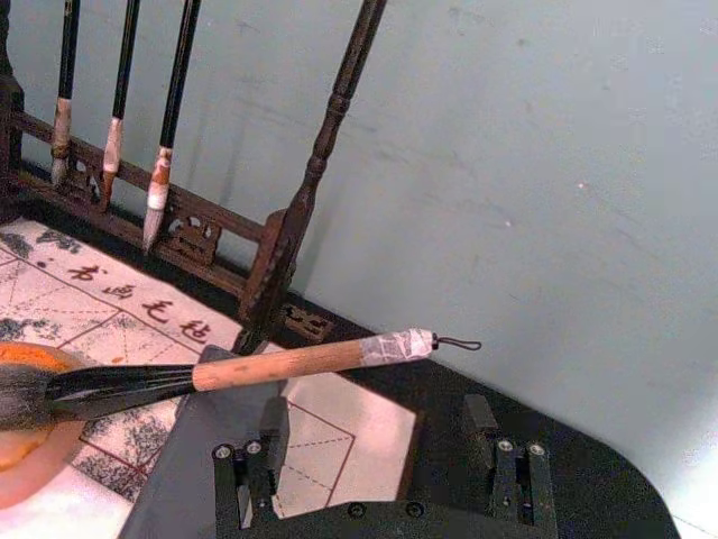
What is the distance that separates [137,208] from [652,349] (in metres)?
0.521

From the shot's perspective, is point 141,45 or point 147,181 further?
point 141,45

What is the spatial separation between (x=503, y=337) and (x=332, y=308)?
17.3cm

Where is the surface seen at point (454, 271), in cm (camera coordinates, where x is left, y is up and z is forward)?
(-9.2, -0.1, 41.5)

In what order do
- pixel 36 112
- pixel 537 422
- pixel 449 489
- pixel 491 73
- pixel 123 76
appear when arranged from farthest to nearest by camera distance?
pixel 36 112 → pixel 537 422 → pixel 491 73 → pixel 449 489 → pixel 123 76

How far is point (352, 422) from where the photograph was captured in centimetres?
32.9

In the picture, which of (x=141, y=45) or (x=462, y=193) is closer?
(x=462, y=193)

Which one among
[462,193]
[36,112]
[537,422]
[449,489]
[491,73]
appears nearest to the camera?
[449,489]

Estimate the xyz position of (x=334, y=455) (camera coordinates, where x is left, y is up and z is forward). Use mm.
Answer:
(15, -126, 298)

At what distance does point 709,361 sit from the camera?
0.382m

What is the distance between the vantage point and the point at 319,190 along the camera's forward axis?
423 millimetres

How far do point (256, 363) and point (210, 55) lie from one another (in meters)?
0.326

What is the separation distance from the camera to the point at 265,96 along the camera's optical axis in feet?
1.329

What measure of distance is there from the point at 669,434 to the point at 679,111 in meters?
0.295

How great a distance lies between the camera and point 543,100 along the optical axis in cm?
34.5

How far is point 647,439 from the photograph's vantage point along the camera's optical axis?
1.392ft

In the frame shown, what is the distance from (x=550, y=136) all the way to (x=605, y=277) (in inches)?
5.20

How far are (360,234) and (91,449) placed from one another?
274 millimetres

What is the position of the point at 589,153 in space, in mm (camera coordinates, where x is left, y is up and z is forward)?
(-186, 93, 349)

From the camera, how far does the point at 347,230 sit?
430mm

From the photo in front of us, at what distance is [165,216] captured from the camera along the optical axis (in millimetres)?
326

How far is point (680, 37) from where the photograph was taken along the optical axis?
308 mm

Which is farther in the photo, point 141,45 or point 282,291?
point 141,45
